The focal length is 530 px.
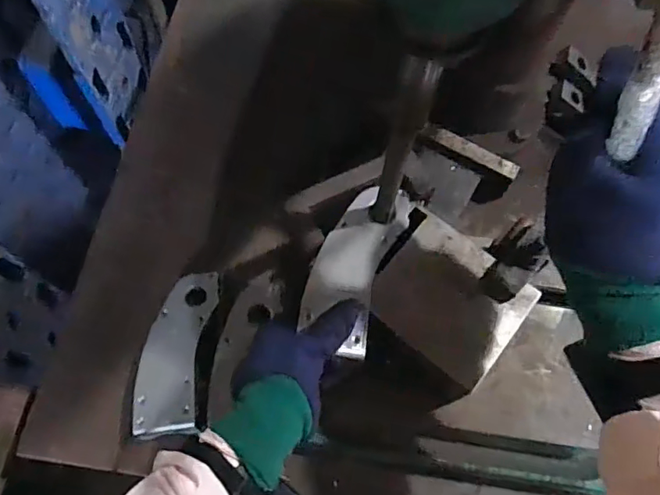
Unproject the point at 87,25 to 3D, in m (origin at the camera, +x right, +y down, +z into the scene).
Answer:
(-0.355, -0.325, 0.777)

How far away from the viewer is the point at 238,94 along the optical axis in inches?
28.39

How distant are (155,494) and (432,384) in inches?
11.55

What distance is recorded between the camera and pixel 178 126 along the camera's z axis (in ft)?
2.250

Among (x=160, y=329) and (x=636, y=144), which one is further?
(x=160, y=329)

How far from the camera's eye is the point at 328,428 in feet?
1.822

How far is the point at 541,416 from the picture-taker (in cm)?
52.0

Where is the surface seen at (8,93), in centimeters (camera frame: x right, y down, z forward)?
(-49.7, -23.9, 82.3)

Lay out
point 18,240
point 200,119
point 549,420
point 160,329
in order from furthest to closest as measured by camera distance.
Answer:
point 18,240 > point 200,119 > point 160,329 > point 549,420

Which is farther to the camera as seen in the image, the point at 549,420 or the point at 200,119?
the point at 200,119

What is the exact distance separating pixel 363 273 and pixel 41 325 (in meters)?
0.601

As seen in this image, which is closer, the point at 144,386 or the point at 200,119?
the point at 144,386

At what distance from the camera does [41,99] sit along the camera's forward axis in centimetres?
90.4

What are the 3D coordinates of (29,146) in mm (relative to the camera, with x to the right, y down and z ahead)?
(-512, -172, 906)

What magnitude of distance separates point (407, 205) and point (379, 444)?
0.251 m

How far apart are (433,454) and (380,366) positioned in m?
0.102

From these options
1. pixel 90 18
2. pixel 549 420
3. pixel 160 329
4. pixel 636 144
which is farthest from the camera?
pixel 90 18

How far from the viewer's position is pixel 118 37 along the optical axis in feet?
2.824

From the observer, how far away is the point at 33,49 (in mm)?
851

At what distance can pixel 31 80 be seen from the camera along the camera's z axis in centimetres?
84.2

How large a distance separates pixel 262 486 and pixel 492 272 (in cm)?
27.0

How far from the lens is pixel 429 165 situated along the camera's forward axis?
57.4cm

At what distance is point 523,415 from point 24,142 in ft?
2.832
